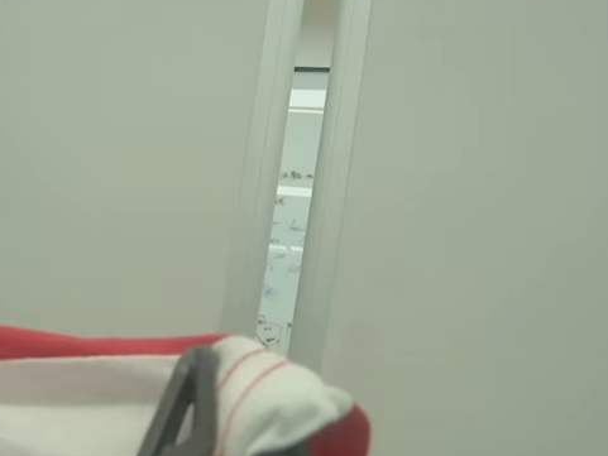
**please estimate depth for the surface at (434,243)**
approximately 62.4 cm

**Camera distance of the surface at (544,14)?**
approximately 68.3 cm

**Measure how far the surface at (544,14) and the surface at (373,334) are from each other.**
approximately 35.7 cm

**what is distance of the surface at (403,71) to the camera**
approximately 67.7 cm

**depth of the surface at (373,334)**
approximately 60.3 cm

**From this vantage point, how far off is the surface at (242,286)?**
approximately 62.1 cm

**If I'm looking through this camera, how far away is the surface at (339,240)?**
approximately 62.9 cm

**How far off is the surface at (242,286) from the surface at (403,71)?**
approximately 27.1 cm

